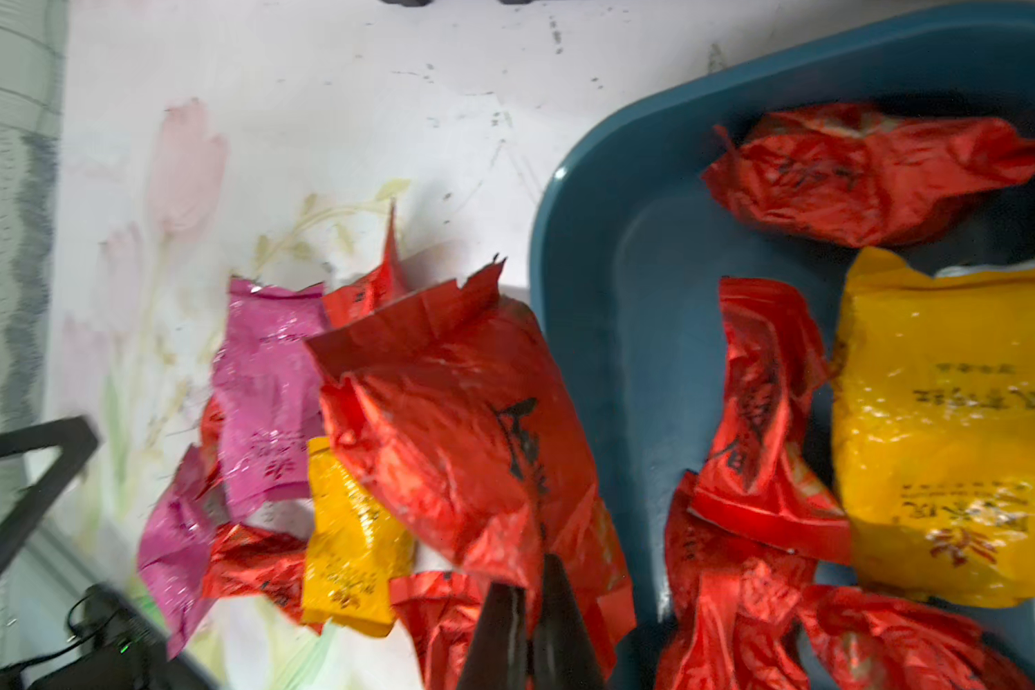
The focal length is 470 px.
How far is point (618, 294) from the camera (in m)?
0.22
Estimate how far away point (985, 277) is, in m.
0.13
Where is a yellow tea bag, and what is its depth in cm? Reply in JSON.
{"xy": [973, 352], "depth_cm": 12.9}
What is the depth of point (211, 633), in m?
0.38
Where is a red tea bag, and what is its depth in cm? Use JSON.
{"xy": [761, 493], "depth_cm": 16.7}
